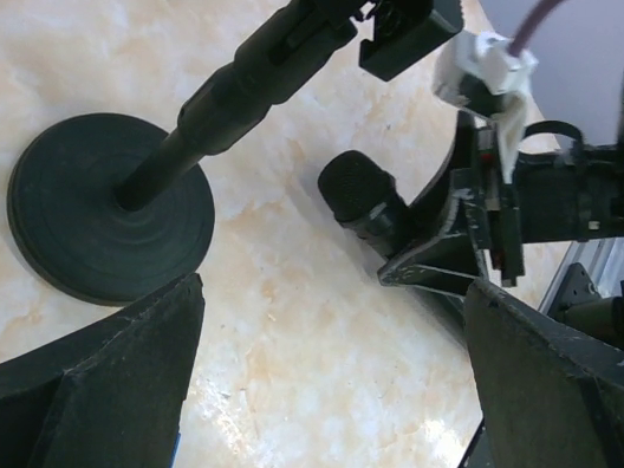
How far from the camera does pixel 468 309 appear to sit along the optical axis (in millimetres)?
141

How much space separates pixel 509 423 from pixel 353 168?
24.7 cm

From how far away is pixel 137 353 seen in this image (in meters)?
0.102

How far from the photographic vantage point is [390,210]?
13.67 inches

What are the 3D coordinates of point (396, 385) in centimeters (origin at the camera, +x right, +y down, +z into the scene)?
(6.4, 11.4, 38.5)

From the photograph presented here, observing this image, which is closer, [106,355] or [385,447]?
[106,355]

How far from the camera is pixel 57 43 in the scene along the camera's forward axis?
0.298 metres

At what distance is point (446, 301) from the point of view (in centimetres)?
41.8

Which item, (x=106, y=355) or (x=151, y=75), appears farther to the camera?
(x=151, y=75)

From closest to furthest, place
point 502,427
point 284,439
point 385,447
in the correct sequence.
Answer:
point 502,427 < point 284,439 < point 385,447

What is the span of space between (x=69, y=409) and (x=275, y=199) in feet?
0.959

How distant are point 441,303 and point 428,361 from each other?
48 millimetres

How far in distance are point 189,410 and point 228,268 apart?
0.087 meters

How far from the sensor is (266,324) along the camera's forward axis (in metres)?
0.332

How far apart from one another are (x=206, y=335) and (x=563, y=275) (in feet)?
1.499

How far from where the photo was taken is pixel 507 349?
0.110 metres

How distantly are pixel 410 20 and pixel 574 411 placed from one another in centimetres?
9.1

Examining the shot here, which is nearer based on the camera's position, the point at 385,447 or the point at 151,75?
the point at 151,75

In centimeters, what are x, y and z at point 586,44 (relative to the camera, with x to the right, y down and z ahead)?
(37.2, -25.7, 67.0)

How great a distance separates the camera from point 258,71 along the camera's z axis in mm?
164

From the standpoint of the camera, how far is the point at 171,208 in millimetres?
297

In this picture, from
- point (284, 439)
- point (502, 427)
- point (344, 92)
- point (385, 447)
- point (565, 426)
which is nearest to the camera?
point (565, 426)

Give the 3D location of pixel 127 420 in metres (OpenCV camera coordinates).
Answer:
(-0.035, 0.035, 0.098)
